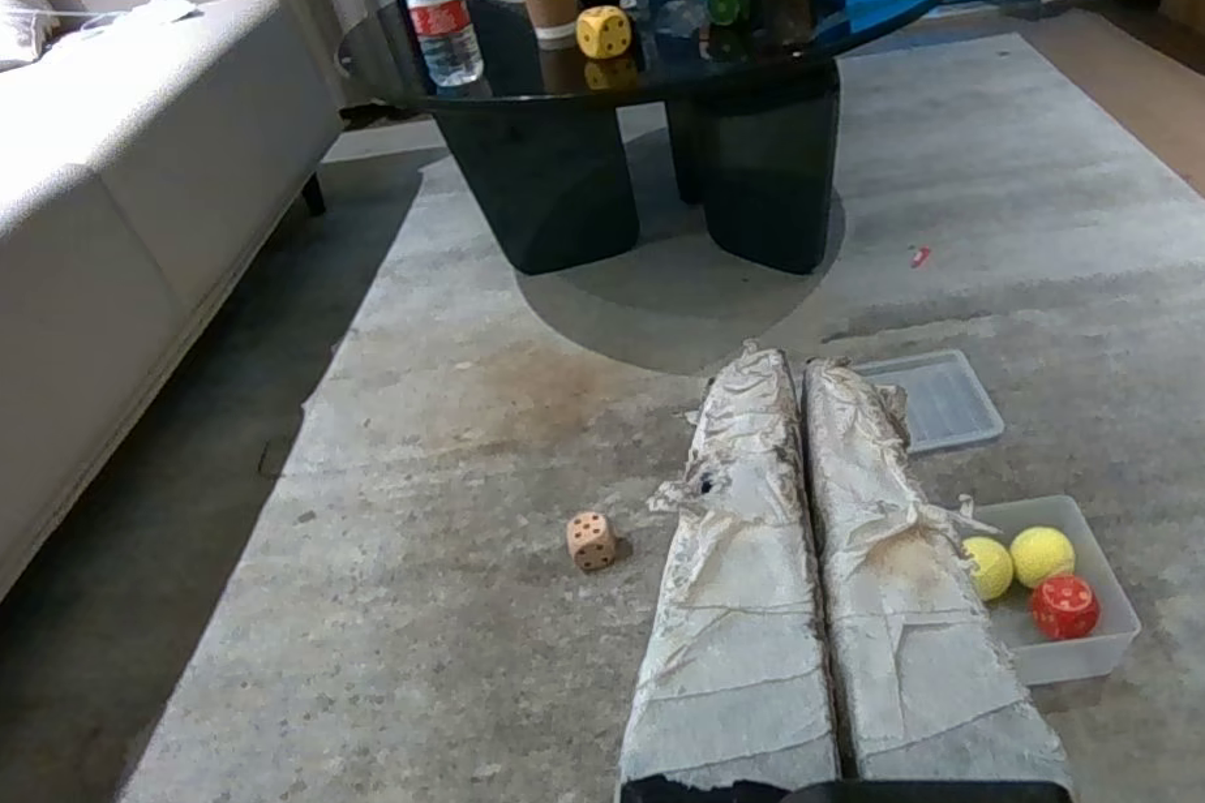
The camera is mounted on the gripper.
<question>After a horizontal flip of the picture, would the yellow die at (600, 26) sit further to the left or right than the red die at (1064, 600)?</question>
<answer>right</answer>
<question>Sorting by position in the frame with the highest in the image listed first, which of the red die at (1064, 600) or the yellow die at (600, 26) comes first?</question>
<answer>the yellow die</answer>
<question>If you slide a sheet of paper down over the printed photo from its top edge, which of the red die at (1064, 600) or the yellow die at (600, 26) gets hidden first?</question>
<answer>the yellow die</answer>
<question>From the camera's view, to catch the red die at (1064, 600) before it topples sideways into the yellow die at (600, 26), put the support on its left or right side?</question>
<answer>left</answer>
